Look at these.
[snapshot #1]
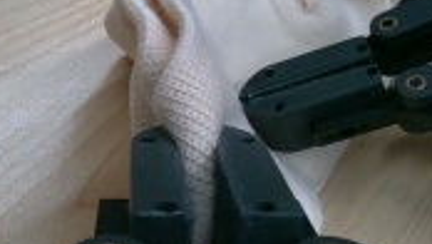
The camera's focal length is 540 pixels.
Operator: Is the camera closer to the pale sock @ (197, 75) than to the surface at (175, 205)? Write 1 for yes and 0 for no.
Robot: 0
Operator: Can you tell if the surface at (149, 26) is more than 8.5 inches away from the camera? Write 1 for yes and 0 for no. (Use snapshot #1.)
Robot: 0
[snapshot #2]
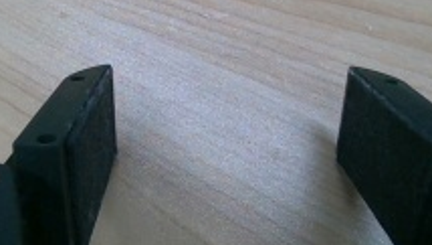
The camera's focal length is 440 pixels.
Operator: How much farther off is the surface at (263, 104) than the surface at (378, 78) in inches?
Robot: 1.1 inches.
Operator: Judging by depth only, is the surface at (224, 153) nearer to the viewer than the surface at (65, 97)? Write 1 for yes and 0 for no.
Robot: 0
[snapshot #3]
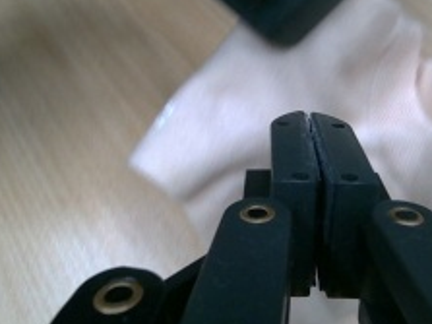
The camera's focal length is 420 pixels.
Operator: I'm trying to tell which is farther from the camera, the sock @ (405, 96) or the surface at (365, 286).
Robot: The sock @ (405, 96).
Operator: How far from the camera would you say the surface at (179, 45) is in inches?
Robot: 6.8 inches.
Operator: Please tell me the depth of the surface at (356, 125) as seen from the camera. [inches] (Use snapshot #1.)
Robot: 6.5 inches.
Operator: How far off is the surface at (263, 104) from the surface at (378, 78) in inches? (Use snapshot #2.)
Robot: 1.3 inches.
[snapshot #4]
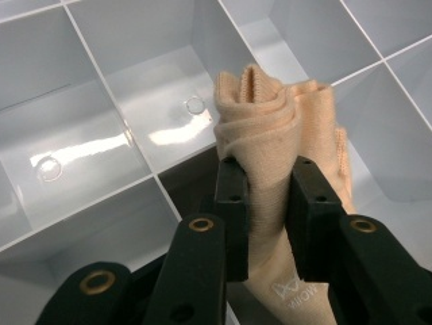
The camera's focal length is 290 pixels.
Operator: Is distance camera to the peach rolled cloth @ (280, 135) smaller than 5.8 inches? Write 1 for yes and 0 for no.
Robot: 1
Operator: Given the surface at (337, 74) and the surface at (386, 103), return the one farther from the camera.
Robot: The surface at (337, 74).
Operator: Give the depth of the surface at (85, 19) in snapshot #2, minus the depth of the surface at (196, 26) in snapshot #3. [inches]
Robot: -2.0 inches.
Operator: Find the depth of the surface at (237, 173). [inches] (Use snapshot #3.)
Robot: 3.9 inches.
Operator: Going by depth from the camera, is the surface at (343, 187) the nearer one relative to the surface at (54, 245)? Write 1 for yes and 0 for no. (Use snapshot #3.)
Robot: 1
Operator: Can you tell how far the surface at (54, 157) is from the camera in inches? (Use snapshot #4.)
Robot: 6.2 inches.
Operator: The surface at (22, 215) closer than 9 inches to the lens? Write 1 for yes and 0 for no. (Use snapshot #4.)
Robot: 1
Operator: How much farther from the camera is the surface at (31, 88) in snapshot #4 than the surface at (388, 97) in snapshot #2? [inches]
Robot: 3.0 inches.
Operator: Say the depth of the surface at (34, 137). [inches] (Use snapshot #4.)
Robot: 6.3 inches.
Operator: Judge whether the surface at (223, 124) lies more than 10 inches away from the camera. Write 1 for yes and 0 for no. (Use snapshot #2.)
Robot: 0
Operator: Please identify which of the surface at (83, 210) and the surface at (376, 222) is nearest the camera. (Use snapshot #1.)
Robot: The surface at (83, 210).
